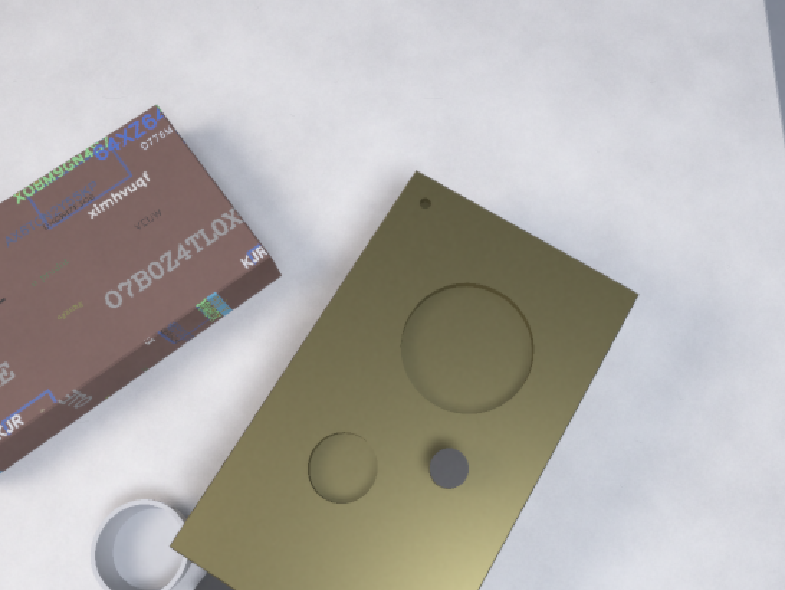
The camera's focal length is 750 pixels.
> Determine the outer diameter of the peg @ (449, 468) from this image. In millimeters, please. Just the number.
13
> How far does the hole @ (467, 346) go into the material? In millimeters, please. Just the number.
5
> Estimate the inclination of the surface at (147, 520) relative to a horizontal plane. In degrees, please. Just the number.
0
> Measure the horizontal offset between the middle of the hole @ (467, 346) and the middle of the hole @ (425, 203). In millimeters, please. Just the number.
57
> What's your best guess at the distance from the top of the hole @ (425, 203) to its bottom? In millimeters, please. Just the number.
4
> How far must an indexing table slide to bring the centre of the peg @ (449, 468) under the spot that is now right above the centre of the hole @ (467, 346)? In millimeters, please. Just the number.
44
